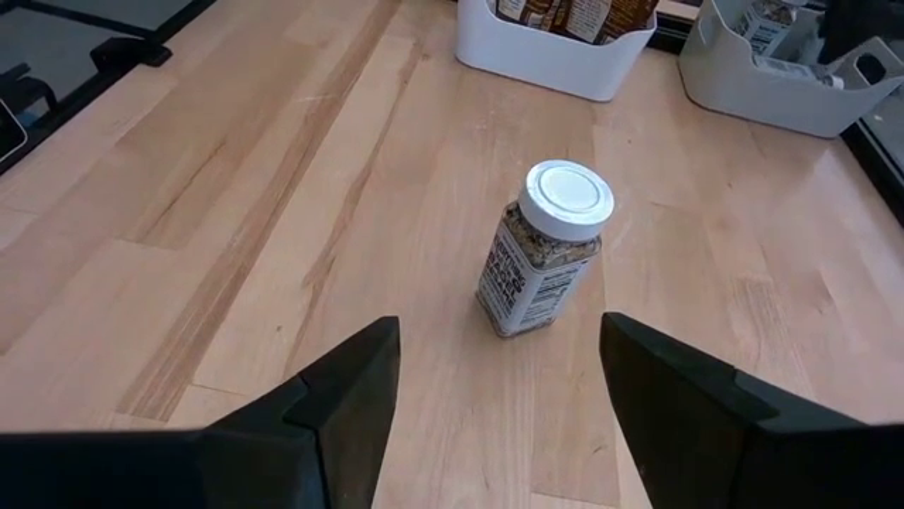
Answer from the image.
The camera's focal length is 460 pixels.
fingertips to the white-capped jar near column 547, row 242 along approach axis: 0.116 meters
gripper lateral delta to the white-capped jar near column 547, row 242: Right 0.035 meters
